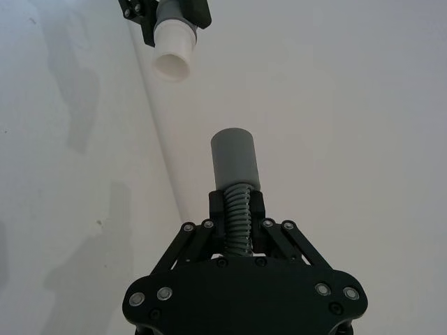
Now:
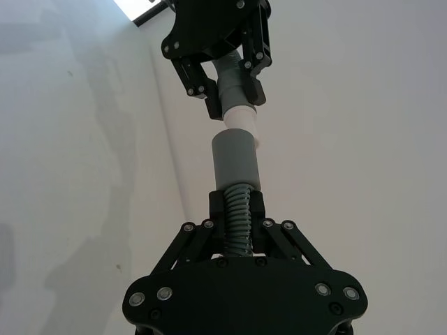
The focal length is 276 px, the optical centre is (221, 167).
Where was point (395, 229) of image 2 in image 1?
[377, 184]
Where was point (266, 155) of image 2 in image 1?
[249, 117]
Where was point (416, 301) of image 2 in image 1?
[394, 251]
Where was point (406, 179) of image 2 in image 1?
[387, 135]
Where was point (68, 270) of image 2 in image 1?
[41, 220]
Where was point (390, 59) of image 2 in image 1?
[375, 14]
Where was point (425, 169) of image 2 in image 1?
[406, 124]
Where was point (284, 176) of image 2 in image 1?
[268, 136]
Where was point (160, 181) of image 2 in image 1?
[141, 142]
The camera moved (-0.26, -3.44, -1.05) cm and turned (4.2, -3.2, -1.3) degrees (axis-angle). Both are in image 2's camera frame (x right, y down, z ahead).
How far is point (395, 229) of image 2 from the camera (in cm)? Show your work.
In image 1: (377, 184)
Lens distortion: small
Corrected for the turn = (377, 184) rotated by (-4.2, 3.2, 1.3) degrees = (399, 209)
Disparity in y = 209 − 229 = -20 px
Pixels from centre = 209 − 167 = 42 px
Depth = (focal length × move down − pixels from centre × move ahead) / disparity = (276 × (-3.44) − 42 × (-1.05)) / (-20) = (-949.44 − (-44.1)) / (-20) = -905.34 / (-20) = 45.3 cm
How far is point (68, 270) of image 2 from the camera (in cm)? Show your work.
In image 1: (41, 220)
Lens distortion: small
Corrected for the turn = (41, 220) rotated by (-4.2, 3.2, 1.3) degrees = (58, 235)
Disparity in y = 235 − 270 = -35 px
Pixels from centre = 235 − 167 = 68 px
Depth = (focal length × move down − pixels from centre × move ahead) / disparity = (276 × (-3.44) − 68 × (-1.05)) / (-35) = (-949.44 − (-71.4)) / (-35) = -878.04 / (-35) = 25.1 cm
